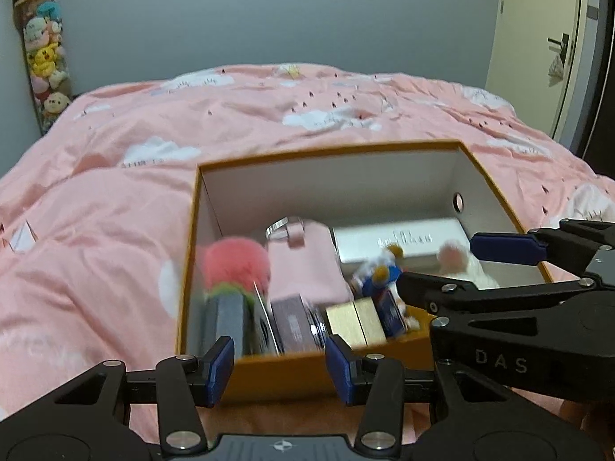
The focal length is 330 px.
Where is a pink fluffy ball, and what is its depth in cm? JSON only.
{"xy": [235, 263], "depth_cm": 30.5}
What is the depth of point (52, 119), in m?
1.591
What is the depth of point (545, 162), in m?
0.555
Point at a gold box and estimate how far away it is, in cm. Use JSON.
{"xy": [355, 323], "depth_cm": 26.8}
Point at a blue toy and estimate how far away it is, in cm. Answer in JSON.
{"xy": [382, 282], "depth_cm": 28.3}
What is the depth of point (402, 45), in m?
1.835
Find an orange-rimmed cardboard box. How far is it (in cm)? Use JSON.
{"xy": [324, 151], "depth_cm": 33.0}
